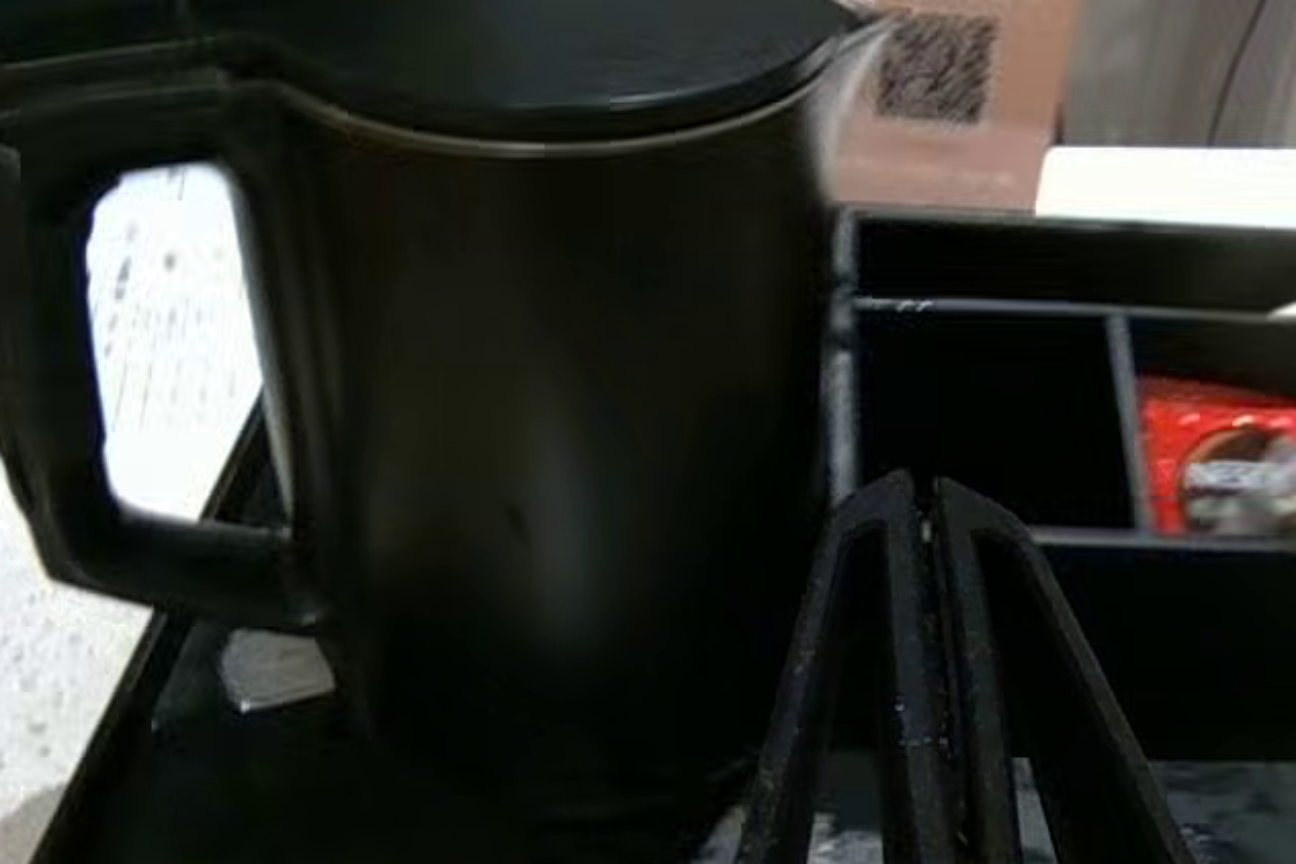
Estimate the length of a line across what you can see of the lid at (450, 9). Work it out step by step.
Real size ≈ 12.2 cm
Endpoints: (195, 9), (844, 9)
Apparent size = 844 - 195 = 649 px
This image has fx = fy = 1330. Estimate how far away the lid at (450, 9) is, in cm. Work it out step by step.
Depth = focal length * real size / apparent size = 1330 * 12.2 / 649 = 25.0 cm
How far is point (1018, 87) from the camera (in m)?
0.525
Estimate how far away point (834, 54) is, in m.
0.258
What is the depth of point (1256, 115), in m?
1.579
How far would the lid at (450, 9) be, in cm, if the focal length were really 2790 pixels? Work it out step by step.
Depth = focal length * real size / apparent size = 2790 * 12.2 / 649 = 52.4 cm
